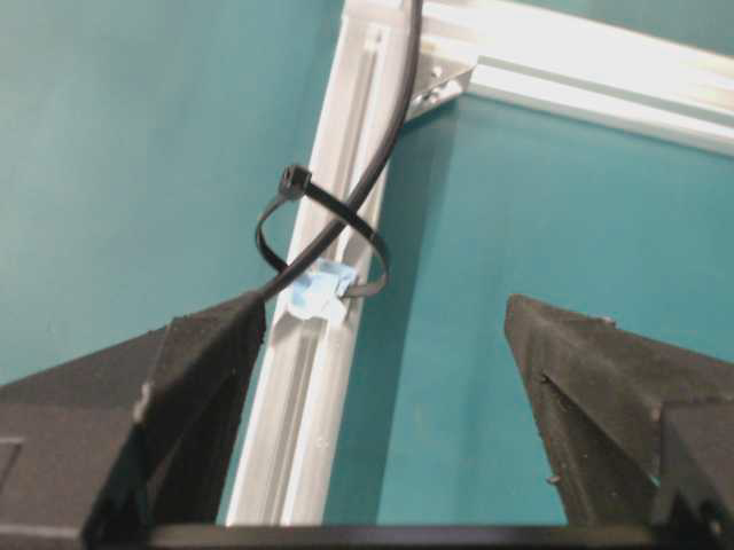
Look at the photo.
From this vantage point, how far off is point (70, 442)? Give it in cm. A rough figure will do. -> around 8 centimetres
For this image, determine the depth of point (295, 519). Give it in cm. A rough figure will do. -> around 23 centimetres
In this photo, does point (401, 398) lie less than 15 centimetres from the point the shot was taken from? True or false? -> false
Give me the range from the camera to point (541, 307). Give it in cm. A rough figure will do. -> around 14 centimetres
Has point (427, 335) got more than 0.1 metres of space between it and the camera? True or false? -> true
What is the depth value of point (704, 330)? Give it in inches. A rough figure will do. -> around 12 inches
